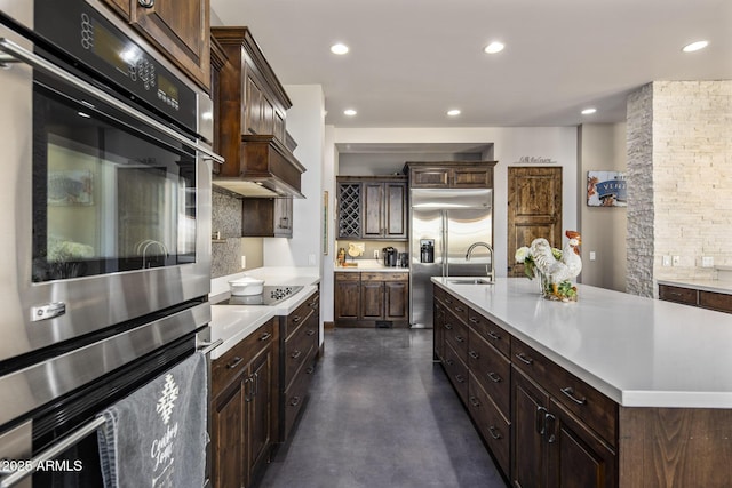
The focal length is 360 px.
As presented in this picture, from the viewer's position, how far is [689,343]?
4.49ft

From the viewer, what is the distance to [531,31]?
3.07m

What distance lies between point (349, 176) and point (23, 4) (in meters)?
5.41

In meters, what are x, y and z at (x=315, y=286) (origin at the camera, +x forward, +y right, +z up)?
(3.33, -0.47, -0.39)

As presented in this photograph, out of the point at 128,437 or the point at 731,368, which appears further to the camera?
the point at 731,368

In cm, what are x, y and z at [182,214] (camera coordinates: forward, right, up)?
(98, -50, 8)

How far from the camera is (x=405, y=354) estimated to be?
4.20 m

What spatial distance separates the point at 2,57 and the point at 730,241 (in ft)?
18.7

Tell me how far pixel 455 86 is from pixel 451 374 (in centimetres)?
313

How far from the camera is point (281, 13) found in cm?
283

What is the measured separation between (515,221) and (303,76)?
380 centimetres

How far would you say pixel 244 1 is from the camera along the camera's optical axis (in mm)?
2688

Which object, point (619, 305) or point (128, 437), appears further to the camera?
point (619, 305)

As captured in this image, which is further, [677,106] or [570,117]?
[570,117]

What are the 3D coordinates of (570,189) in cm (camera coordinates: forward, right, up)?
(566, 318, 85)

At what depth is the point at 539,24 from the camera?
297 centimetres

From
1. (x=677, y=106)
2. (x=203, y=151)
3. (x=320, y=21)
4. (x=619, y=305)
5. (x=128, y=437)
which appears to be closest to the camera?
(x=128, y=437)

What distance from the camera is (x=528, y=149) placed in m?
5.70

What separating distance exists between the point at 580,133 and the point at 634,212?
6.13 ft

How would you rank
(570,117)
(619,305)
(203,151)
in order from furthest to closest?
1. (570,117)
2. (619,305)
3. (203,151)

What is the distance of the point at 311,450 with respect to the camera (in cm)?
226

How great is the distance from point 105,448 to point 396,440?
206 cm

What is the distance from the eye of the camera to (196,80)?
1074mm
